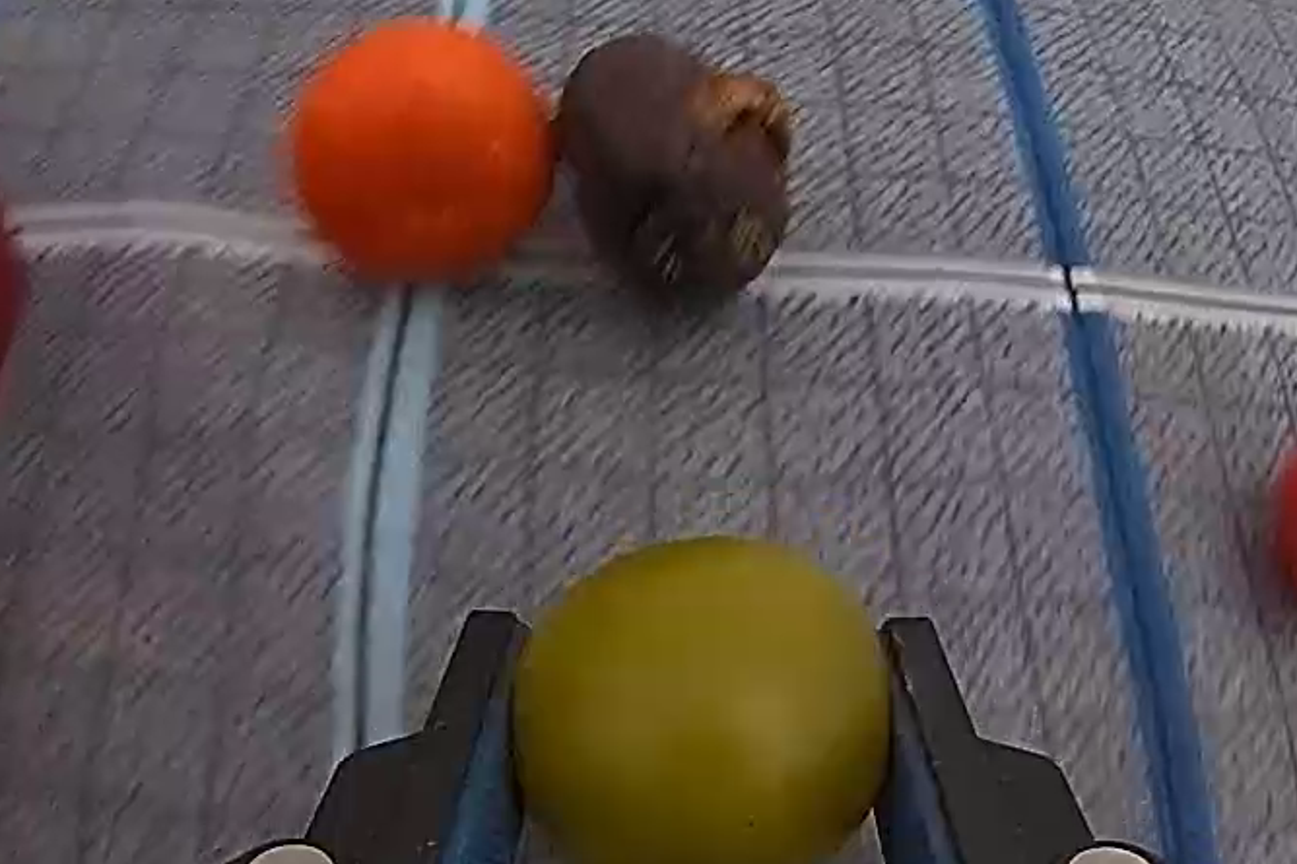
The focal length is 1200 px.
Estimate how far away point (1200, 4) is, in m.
0.237
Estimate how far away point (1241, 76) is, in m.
0.224
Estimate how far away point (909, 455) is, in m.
0.164
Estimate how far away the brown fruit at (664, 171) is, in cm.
16.0
